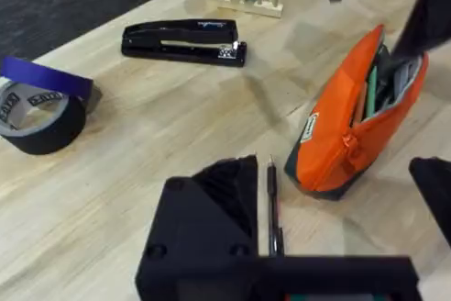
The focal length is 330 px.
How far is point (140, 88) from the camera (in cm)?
47.3
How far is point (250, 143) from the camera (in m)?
0.434
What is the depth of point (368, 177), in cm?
41.4
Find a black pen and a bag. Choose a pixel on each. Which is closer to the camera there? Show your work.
Black pen: pixel (276, 232), depth ≈ 37.5 cm
Bag: pixel (339, 145), depth ≈ 33.5 cm
Comparison: 33.5 < 37.5
Answer: bag
